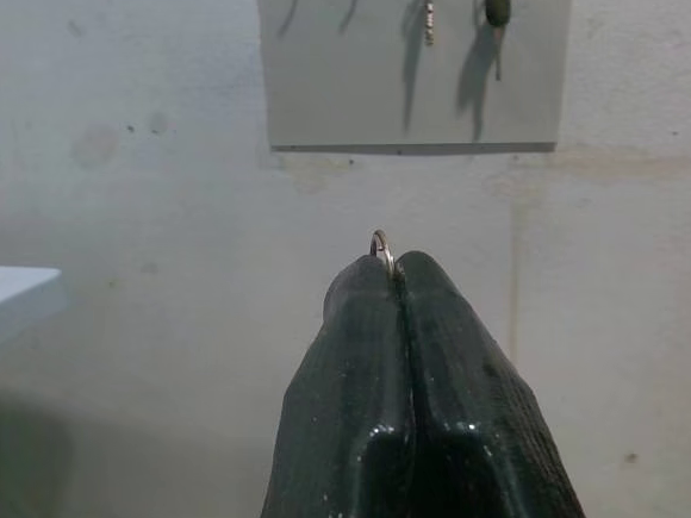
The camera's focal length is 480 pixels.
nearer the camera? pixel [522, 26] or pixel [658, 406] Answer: pixel [522, 26]
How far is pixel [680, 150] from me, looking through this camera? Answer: approximately 43.4 centimetres
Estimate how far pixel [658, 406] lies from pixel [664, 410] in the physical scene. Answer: approximately 0.7 centimetres
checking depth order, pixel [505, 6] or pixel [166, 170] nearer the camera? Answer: pixel [505, 6]
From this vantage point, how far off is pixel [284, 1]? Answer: approximately 47.4 centimetres
